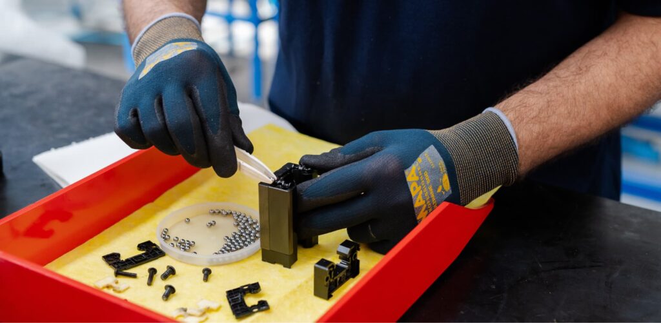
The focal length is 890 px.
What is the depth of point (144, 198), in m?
0.87
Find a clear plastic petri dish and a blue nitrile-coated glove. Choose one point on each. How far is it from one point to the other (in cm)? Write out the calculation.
Clear plastic petri dish: at (209, 234), depth ≈ 83.1 cm
Blue nitrile-coated glove: at (403, 179), depth ≈ 76.2 cm
Offset in the image plane ≈ 18.3 cm
Depth offset = 83.1 - 76.2 = 6.9 cm
Distance = √(offset in the image plane² + depth offset²) = √(18.3² + 6.9²) = 19.6 cm
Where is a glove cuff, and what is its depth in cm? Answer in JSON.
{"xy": [480, 154], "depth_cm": 81.4}
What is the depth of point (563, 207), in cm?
90.1
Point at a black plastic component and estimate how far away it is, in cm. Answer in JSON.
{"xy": [281, 215], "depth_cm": 76.3}
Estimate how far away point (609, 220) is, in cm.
87.5
